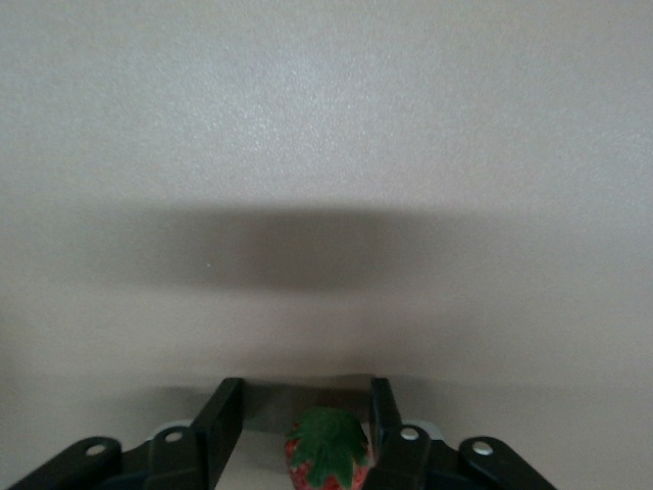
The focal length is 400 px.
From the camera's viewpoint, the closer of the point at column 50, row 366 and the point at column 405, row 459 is the point at column 405, row 459.
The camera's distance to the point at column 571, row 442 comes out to 16 centimeters.
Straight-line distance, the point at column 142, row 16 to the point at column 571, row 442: 23 centimeters.
